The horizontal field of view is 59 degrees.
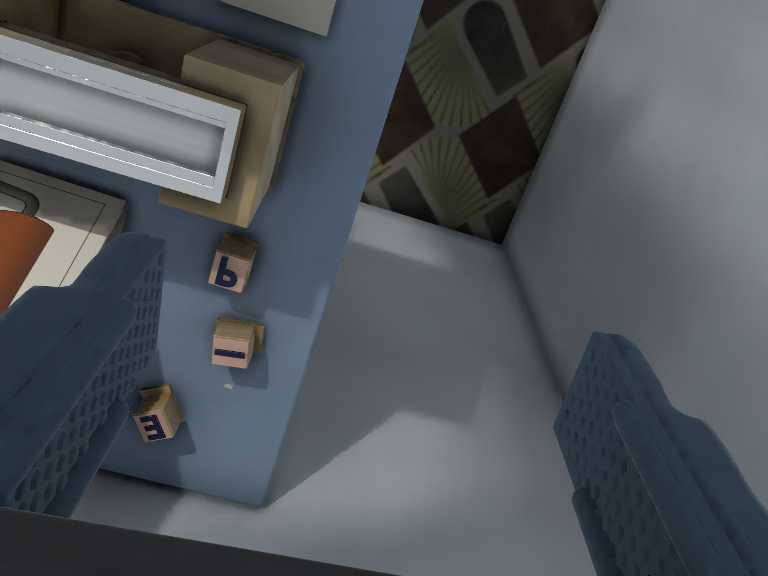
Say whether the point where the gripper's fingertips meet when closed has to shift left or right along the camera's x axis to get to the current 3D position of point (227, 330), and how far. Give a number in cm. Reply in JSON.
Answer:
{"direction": "left", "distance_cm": 9.3}

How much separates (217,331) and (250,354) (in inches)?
1.00

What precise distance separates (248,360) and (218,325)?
0.094 feet

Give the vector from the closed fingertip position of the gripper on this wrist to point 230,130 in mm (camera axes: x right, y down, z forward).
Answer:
(-64, -80, 138)

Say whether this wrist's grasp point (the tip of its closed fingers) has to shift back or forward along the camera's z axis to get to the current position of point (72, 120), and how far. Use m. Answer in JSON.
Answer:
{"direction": "forward", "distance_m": 0.145}

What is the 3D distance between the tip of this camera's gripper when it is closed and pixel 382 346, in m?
0.609

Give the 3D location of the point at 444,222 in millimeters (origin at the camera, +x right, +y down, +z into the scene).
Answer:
(107, -116, 1190)

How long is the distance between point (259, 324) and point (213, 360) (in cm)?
3.6

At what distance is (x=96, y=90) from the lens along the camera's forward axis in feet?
0.960

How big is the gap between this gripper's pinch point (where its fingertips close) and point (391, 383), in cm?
55.3

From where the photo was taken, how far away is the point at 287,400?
1.477 feet

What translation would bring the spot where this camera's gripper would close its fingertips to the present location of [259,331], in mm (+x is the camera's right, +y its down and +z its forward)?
(-76, 16, 270)

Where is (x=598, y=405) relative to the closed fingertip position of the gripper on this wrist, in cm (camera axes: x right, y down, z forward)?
(4.7, 1.3, -1.3)

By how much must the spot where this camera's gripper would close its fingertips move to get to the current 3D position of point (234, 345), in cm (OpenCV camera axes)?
(-8.7, 2.3, 25.0)

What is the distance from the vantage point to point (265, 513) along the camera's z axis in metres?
0.494

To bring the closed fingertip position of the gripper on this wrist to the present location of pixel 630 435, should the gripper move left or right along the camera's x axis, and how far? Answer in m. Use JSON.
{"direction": "right", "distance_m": 0.046}

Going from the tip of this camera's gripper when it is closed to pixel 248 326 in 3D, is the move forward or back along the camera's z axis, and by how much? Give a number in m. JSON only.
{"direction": "forward", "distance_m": 0.265}

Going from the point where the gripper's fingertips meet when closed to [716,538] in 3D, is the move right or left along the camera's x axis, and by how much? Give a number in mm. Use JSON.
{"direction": "right", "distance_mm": 50}

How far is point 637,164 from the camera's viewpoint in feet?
2.508

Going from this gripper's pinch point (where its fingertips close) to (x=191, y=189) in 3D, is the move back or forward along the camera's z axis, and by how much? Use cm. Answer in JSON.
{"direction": "forward", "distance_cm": 15.0}
